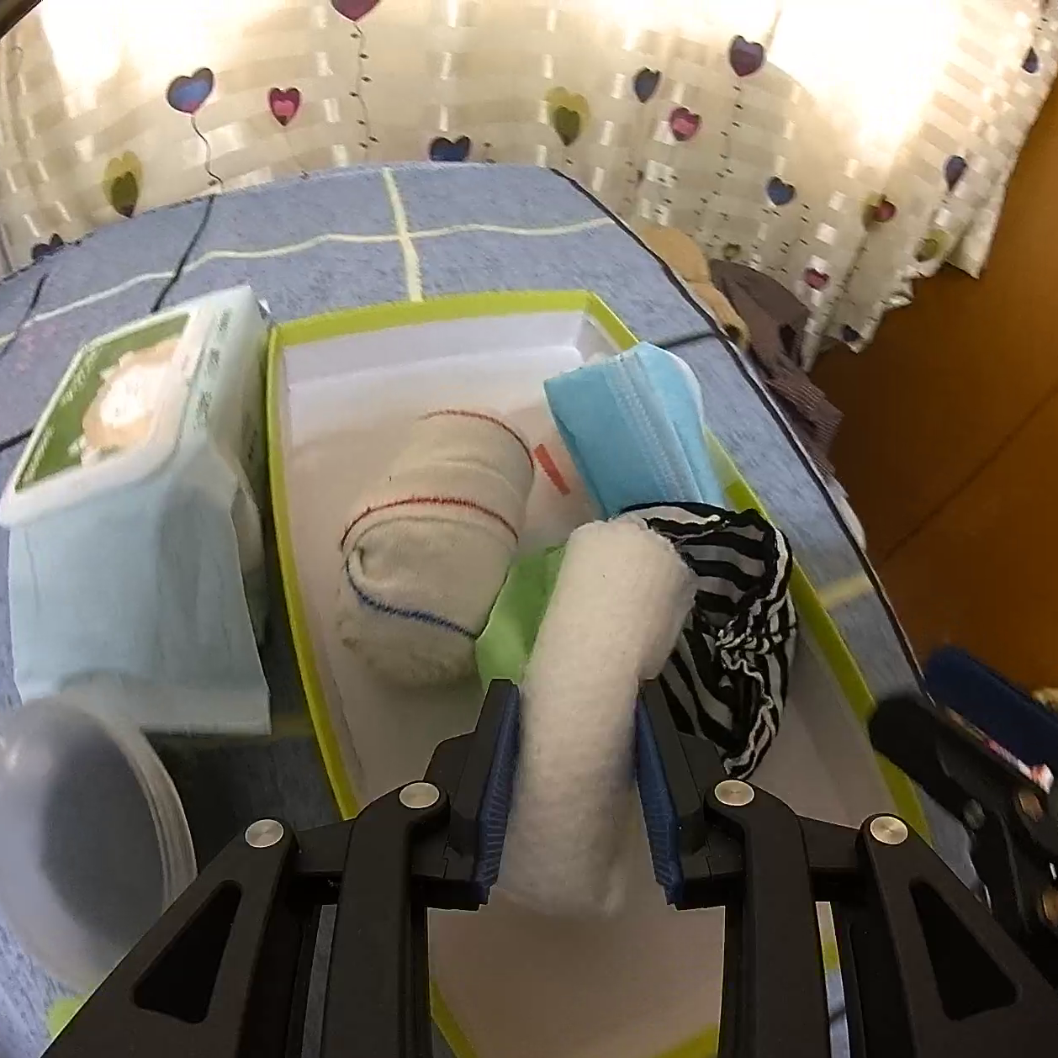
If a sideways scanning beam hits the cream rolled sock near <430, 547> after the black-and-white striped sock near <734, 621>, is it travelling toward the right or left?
left
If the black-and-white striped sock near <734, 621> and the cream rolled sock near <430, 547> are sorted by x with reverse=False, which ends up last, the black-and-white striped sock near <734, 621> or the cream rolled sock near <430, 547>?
the black-and-white striped sock
